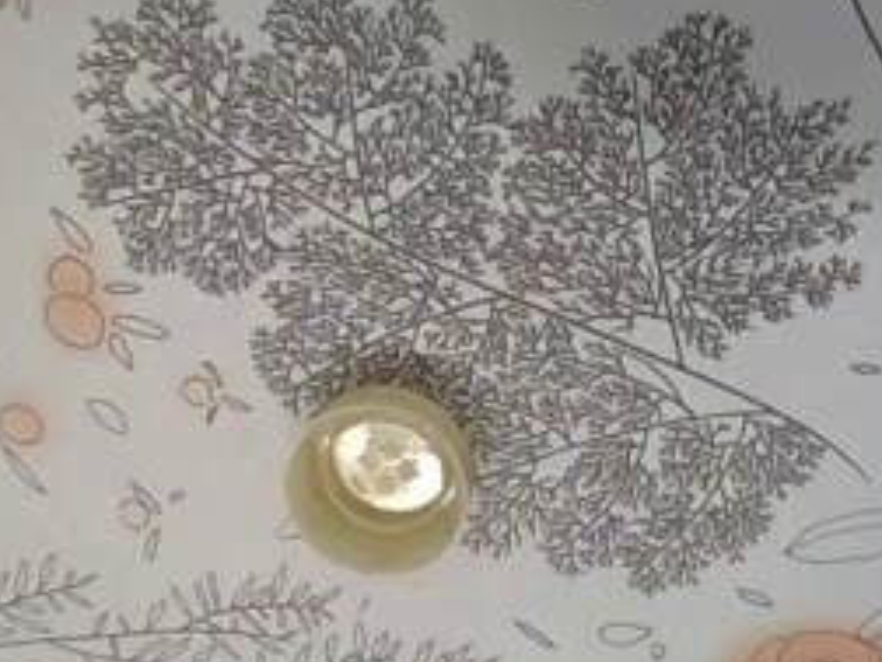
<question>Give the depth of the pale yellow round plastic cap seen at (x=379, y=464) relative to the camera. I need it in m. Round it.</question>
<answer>0.23 m</answer>
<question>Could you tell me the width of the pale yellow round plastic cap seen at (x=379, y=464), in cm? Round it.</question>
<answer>3 cm</answer>
